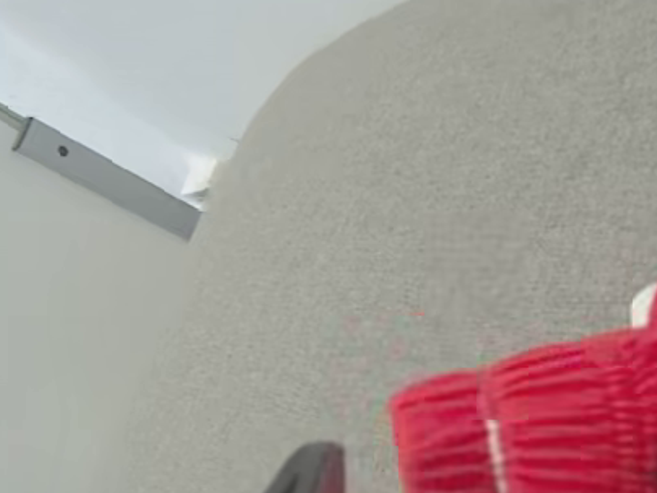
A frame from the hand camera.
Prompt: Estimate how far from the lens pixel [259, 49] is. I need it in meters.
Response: 0.760 meters

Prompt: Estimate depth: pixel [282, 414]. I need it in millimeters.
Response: 337 millimeters

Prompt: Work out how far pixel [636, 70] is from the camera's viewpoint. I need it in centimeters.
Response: 24.3 centimeters

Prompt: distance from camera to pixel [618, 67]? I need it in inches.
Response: 9.9 inches

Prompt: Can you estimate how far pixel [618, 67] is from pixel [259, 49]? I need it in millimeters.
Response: 537 millimeters

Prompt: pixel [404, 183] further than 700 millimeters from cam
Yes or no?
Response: no

